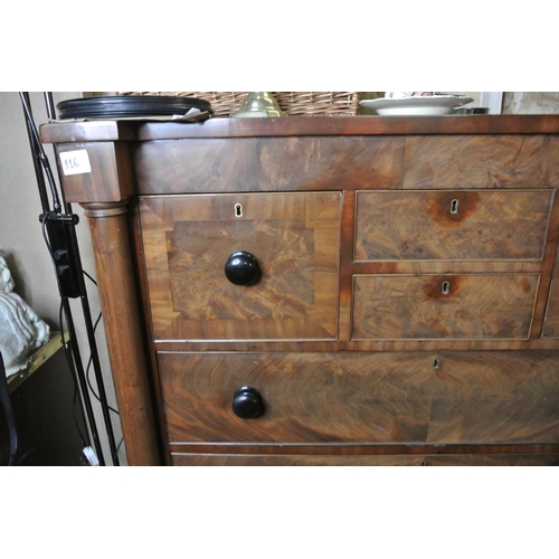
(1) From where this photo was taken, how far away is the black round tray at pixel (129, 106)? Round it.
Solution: 89 cm
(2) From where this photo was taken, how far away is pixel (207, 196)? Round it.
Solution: 92 cm
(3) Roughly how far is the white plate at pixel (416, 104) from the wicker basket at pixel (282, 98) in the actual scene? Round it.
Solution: 28 cm
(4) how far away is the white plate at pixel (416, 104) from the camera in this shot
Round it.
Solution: 95 cm
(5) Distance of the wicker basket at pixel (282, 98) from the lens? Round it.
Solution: 111 cm
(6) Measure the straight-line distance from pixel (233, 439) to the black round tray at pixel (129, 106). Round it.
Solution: 62 cm
